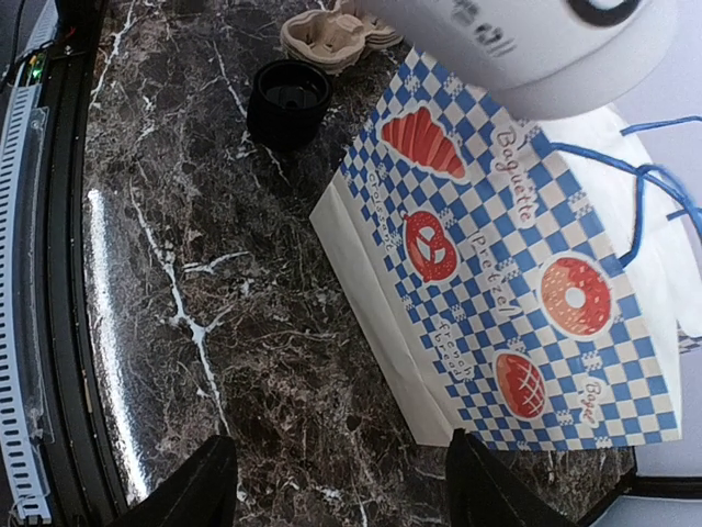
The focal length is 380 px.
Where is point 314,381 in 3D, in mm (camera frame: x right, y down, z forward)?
(-26, 117, 362)

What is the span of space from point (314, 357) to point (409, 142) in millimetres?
229

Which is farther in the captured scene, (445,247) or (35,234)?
(35,234)

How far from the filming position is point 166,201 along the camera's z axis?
14.83 inches

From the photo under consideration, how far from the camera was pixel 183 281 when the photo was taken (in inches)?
13.99

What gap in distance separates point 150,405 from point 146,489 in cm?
8.3

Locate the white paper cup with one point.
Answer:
(514, 43)

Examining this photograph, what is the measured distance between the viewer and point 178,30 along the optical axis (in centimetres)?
46.6

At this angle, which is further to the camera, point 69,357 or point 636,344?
point 69,357

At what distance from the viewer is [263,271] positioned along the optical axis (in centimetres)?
38.5

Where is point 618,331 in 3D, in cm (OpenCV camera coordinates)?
(14.4, 3.5, 15.6)

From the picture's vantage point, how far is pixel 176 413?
12.24 inches

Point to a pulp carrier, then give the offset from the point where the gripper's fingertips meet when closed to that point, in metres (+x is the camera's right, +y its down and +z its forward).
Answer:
(329, 26), offset (-0.017, -0.400, 0.384)

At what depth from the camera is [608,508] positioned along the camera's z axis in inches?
17.55

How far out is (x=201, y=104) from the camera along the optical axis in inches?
16.98

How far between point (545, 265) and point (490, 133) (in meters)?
0.078

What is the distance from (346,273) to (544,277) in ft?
0.743

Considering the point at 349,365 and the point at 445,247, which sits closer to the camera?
the point at 445,247

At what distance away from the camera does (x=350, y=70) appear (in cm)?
53.0
